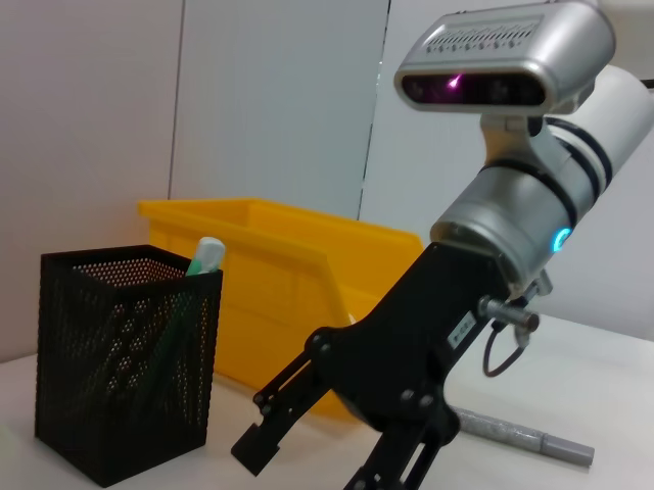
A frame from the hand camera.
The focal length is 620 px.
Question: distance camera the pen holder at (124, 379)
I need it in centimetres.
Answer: 32.2

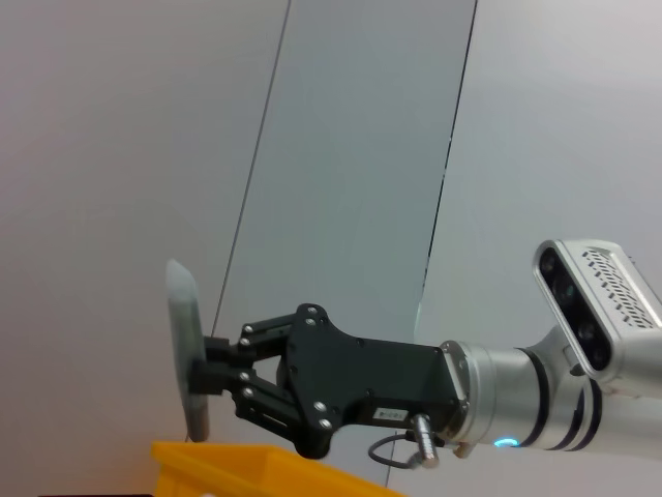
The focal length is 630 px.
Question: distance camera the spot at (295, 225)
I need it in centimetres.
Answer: 67.2

